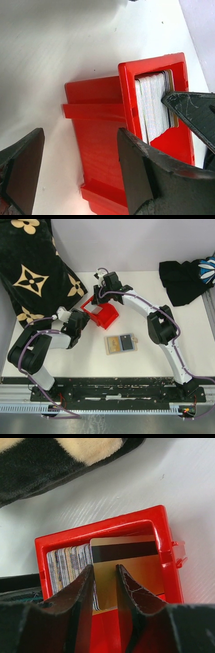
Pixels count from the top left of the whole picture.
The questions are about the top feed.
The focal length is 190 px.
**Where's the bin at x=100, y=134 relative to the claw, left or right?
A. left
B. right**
B.

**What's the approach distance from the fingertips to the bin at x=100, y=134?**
11 mm.

